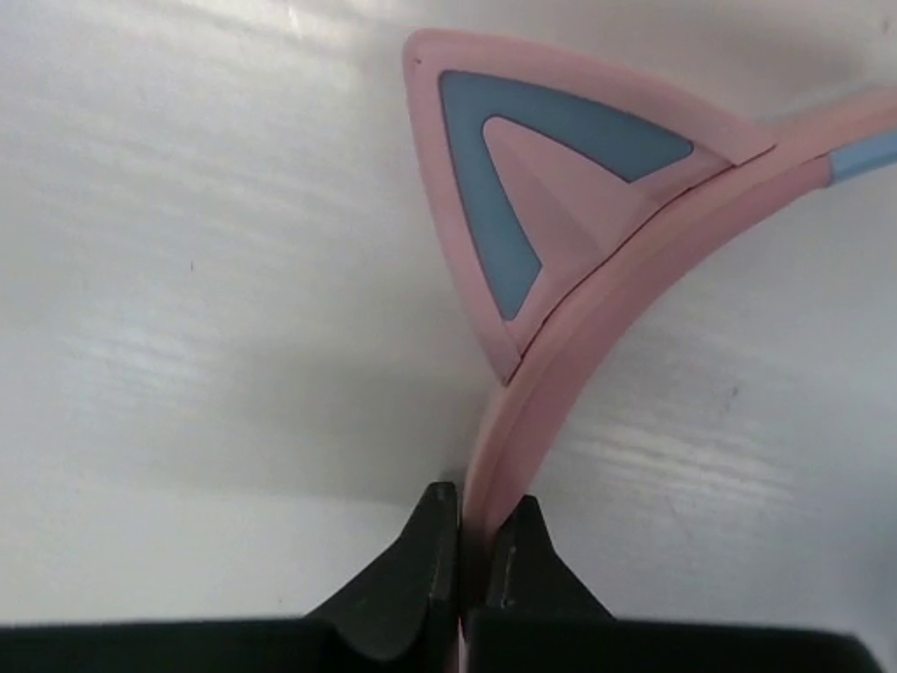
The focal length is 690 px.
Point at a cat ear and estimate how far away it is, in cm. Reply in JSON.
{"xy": [554, 149], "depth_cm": 11.0}
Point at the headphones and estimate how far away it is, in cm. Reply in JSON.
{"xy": [586, 179], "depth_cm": 11.1}
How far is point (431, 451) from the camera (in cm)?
14.8
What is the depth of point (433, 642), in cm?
7.4
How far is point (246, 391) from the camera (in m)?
0.14
